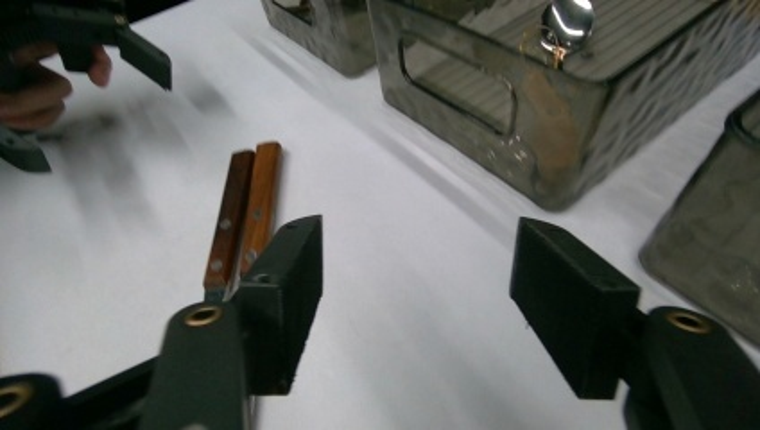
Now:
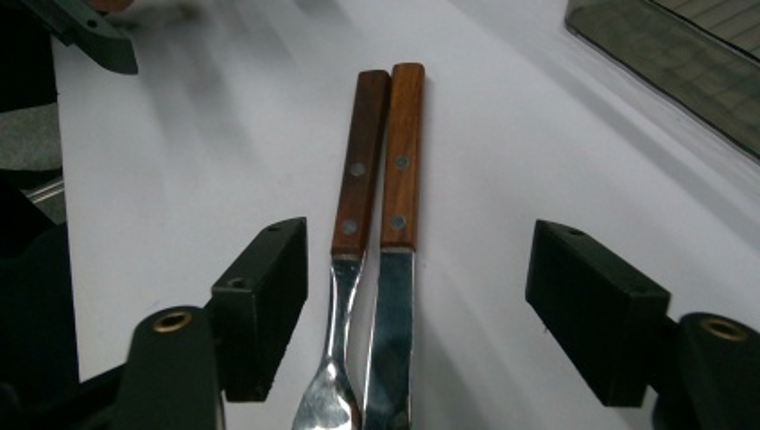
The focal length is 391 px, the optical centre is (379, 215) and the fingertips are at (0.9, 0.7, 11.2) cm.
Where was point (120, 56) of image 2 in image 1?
[36, 162]
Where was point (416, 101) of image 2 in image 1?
[271, 169]
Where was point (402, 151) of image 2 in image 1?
[257, 206]
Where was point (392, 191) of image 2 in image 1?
[249, 235]
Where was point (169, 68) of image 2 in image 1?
[90, 166]
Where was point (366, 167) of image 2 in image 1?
[232, 221]
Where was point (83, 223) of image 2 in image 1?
[10, 300]
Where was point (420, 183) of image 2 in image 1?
[275, 228]
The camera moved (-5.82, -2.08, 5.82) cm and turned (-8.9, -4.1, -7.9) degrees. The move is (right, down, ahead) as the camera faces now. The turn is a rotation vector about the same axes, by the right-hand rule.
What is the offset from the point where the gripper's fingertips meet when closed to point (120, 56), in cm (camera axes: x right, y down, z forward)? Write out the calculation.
In image 1: (36, 162)
Lens distortion: small
With the camera's turn undone = (36, 162) rotated by (8.9, 4.1, 7.9) degrees = (84, 59)
Parallax in x = 84 − 120 = -36 px
Pixels from centre = 84 − 379 = -295 px
Depth = (focal length × move right − pixels from centre × move ahead) / parallax = (391 × (-5.82) − (-295) × 5.82) / (-36) = (-2275.62 − (-1716.9)) / (-36) = -558.72 / (-36) = 15.5 cm
Right of the camera = (x − centre x) × depth / focal length = (120 − 379) × 15.5 / 391 = -10.3 cm
Down from the camera = (y − centre y) × depth / focal length = (56 − 215) × 15.5 / 391 = -6.3 cm
Offset = (right, down, depth) − fingertips = (-10.3, -6.3, 15.5) − (0.9, 0.7, 11.2) = (-11.2, -7.0, 4.3) cm
Would closing now pinch that exact spot? no
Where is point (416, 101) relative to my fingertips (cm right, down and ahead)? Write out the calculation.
In image 1: (271, 169)
Lens distortion: small
With the camera's turn undone = (271, 169) rotated by (8.9, 4.1, 7.9) degrees = (309, 94)
Parallax in x = 309 − 416 = -107 px
Pixels from centre = 309 − 379 = -70 px
Depth = (focal length × move right − pixels from centre × move ahead) / parallax = (391 × (-5.82) − (-70) × 5.82) / (-107) = (-2275.62 − (-407.4)) / (-107) = -1868.22 / (-107) = 17.5 cm
Right of the camera = (x − centre x) × depth / focal length = (416 − 379) × 17.5 / 391 = 1.7 cm
Down from the camera = (y − centre y) × depth / focal length = (101 − 215) × 17.5 / 391 = -5.1 cm
Offset = (right, down, depth) − fingertips = (1.7, -5.1, 17.5) − (0.9, 0.7, 11.2) = (0.8, -5.8, 6.3) cm
Would closing now pinch that exact spot? no
